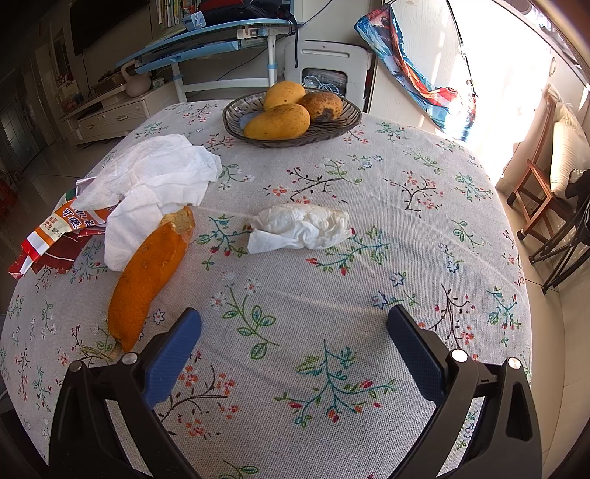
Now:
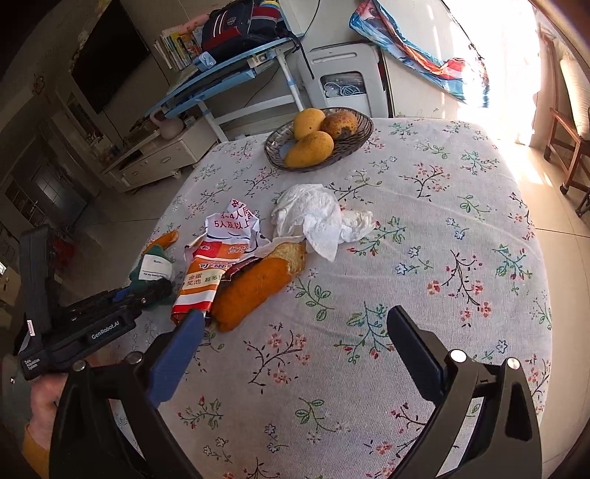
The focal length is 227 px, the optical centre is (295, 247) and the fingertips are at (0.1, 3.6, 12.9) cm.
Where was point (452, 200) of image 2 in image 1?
[444, 222]
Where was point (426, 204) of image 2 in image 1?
[415, 221]
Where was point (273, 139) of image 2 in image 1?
[237, 105]
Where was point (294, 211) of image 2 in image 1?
[239, 191]
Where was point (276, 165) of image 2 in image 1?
[232, 132]
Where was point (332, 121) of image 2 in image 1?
[315, 98]
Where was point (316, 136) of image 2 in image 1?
[292, 108]
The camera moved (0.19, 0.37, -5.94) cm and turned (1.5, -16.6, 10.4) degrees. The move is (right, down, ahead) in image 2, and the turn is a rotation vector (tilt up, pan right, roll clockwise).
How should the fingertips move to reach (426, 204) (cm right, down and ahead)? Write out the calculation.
In image 1: (415, 221)
Lens distortion: too large to triangulate
Estimated depth ~ 17.5 cm
Right of the camera ~ 11.7 cm
Down from the camera ~ -3.8 cm
Offset = (right, down, depth) - fingertips = (11.7, -3.8, 17.5) - (0.1, 3.6, 12.9) = (11.6, -7.4, 4.6) cm
Between the fingers? no
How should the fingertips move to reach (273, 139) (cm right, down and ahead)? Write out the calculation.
In image 1: (237, 105)
Lens distortion: too large to triangulate
Estimated depth ~ 30.4 cm
Right of the camera ~ -3.1 cm
Down from the camera ~ -15.8 cm
Offset = (right, down, depth) - fingertips = (-3.1, -15.8, 30.4) - (0.1, 3.6, 12.9) = (-3.2, -19.4, 17.5) cm
Between the fingers? no
